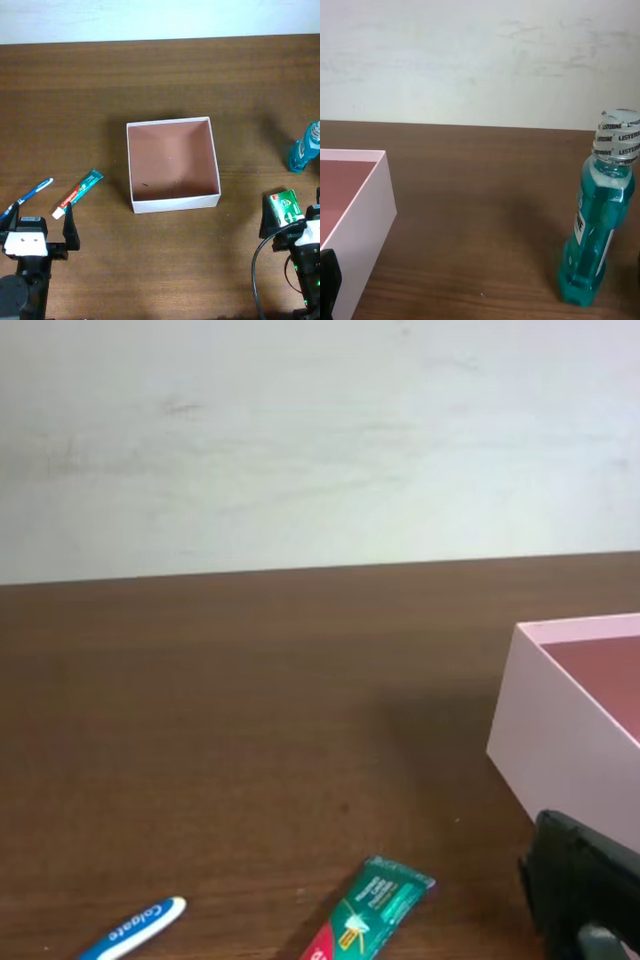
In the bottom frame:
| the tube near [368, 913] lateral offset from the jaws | Right 5.3 cm. |
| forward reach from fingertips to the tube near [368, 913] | 10.5 cm. |
